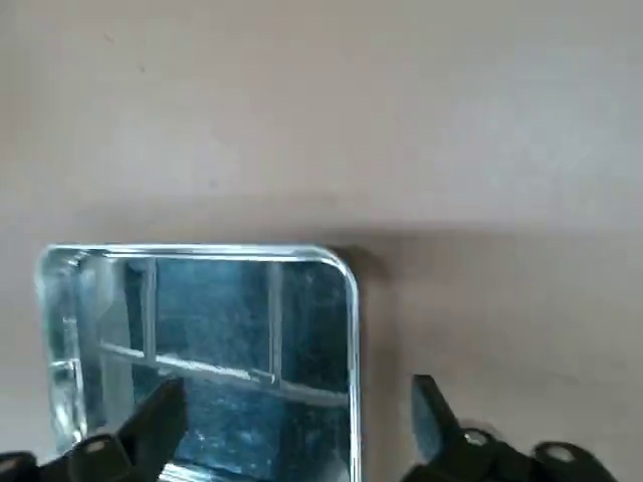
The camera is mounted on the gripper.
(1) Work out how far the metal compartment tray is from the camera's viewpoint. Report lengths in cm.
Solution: 26.8cm
